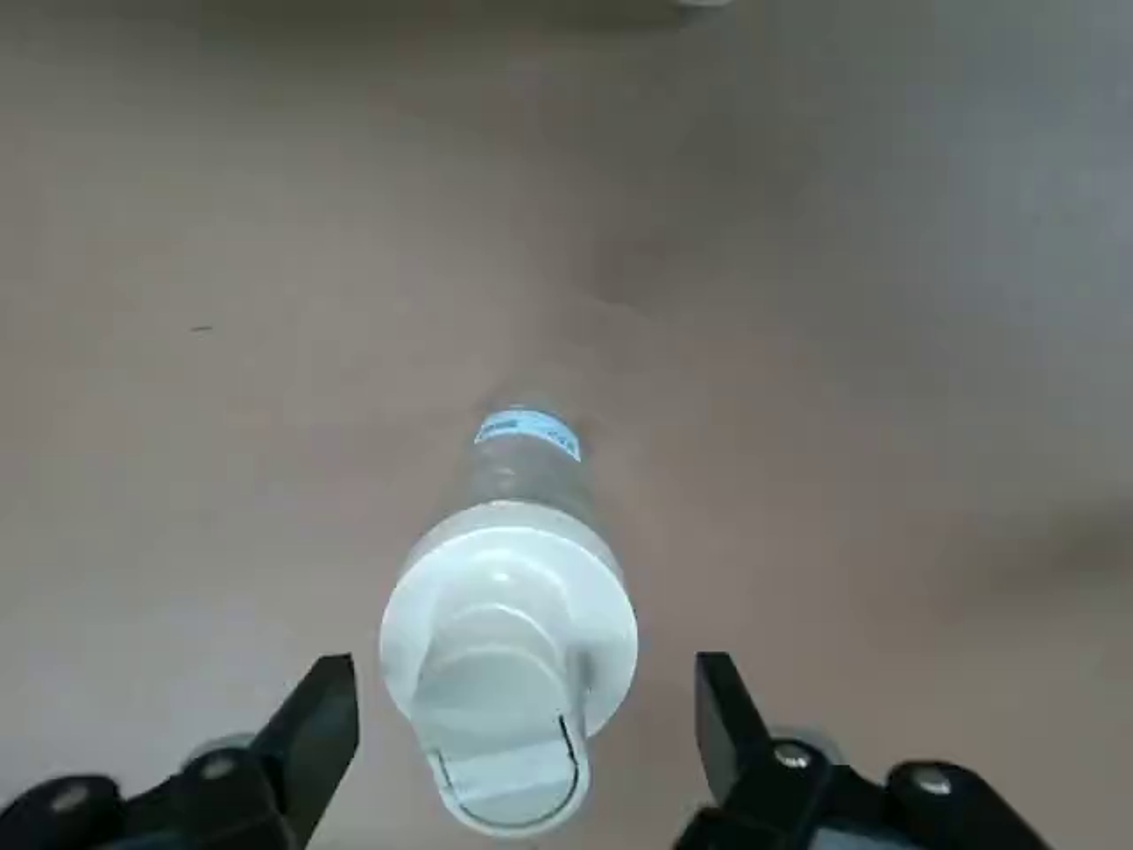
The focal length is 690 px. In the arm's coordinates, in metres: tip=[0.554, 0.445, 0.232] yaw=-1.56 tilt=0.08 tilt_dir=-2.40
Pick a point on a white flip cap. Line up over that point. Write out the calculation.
White flip cap: pixel (510, 652)
Where the gripper would land: (531, 668)
Gap right in the picture ≈ -0.003 m
Gap up in the picture ≈ 0.021 m
Picture right, in the arm's axes = (cos(yaw), sin(yaw)) = (cos(-1.56), sin(-1.56)) = (0.011, -1.000)
Picture up, in the arm's axes = (-sin(yaw), cos(yaw)) = (1.000, 0.011)
Move = gap right × picture right + gap up × picture up = -0.003 × (0.011, -1.000) + 0.021 × (1.000, 0.011) = (0.021, 0.003) m
New position = tip + move = (0.554, 0.445) + (0.021, 0.003) = (0.575, 0.448) m
Length of the move = √(0.021² + 0.003²) = 0.021 m
Lined up before moving (within 0.02 m)? 0.021 ≥ 0.02, so no
